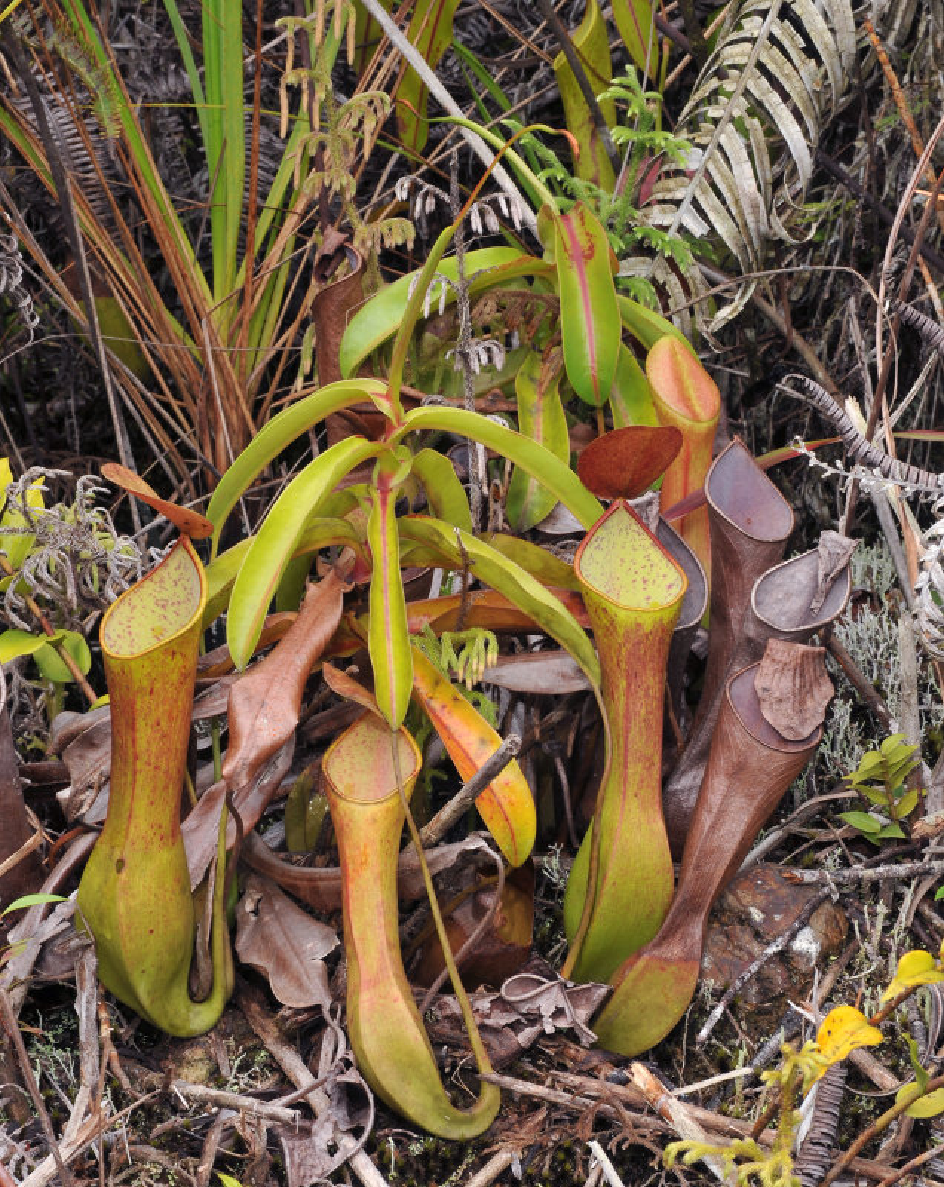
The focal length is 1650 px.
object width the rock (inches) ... 2
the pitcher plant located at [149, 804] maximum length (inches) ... 7
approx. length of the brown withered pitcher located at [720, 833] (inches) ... 6
